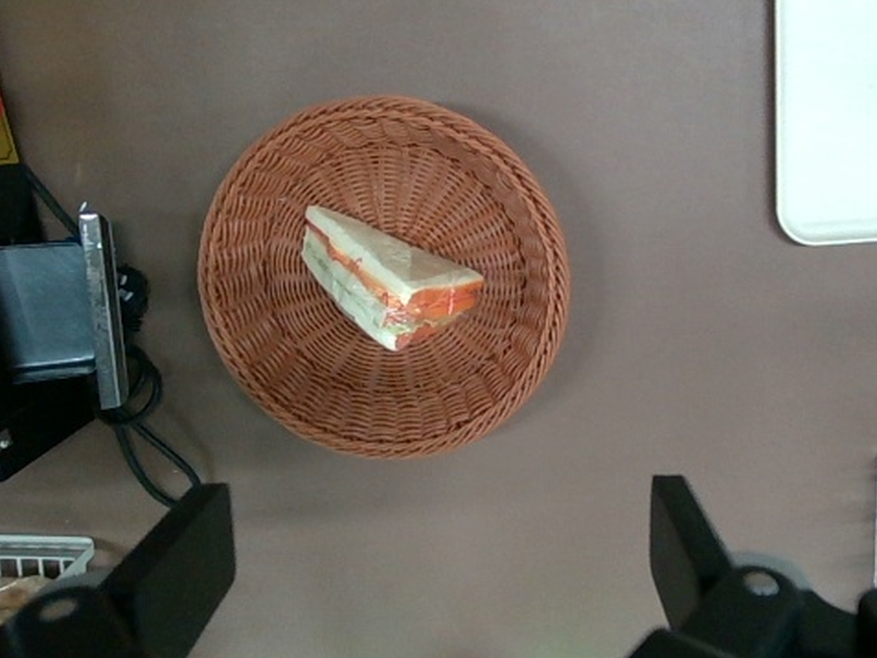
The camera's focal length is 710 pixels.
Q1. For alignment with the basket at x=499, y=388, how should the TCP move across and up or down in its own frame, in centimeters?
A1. 2.0 centimeters to the left, 13.4 centimeters down

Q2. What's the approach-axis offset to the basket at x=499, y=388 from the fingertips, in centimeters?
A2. 41.6 centimeters

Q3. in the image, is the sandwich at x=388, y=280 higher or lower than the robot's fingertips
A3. higher

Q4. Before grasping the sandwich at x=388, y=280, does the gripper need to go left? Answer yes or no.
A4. yes

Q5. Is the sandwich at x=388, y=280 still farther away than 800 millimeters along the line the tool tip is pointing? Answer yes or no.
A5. no

